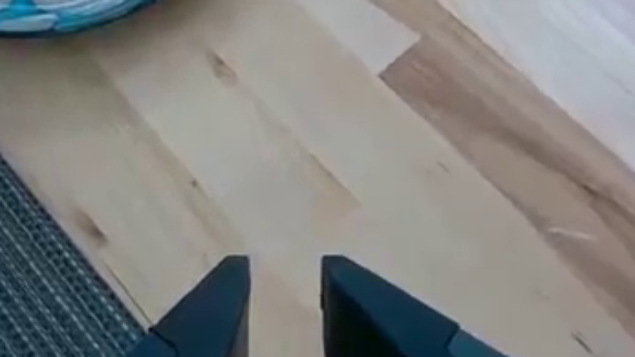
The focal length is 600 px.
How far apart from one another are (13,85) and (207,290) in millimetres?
238

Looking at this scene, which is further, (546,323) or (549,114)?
(549,114)

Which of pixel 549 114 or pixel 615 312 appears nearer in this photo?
pixel 615 312

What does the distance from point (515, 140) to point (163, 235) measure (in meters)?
0.156

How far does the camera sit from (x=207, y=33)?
0.282m

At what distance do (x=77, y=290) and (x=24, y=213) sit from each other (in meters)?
0.045

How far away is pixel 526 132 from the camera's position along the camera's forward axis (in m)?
0.266

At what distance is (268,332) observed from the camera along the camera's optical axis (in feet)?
0.788

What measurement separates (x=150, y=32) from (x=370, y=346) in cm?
24.0

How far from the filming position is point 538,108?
0.269 metres

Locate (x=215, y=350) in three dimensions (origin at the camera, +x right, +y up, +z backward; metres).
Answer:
(-0.012, -0.020, -0.069)

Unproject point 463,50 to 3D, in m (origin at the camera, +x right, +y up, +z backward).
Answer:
(0.065, 0.058, -0.278)

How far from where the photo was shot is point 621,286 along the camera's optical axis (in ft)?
0.808

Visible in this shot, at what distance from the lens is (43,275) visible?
24.6 cm

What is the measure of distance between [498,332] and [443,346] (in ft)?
0.596

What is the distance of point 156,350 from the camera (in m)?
0.068

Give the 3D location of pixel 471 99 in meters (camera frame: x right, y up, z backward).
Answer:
(0.066, 0.034, -0.271)

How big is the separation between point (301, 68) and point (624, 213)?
0.147 metres

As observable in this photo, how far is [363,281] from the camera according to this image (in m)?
0.094

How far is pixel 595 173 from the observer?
260 mm
